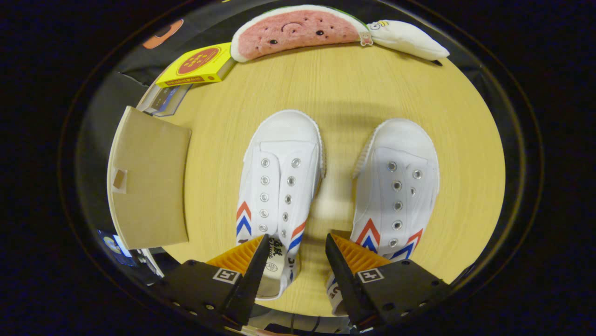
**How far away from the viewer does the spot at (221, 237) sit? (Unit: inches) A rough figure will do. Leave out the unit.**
8

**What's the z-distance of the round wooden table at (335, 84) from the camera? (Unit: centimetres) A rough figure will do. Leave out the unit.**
19

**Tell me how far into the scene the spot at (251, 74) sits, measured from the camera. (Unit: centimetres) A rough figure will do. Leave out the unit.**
24

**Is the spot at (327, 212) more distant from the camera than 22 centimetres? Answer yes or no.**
no

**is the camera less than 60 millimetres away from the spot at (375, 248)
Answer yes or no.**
no

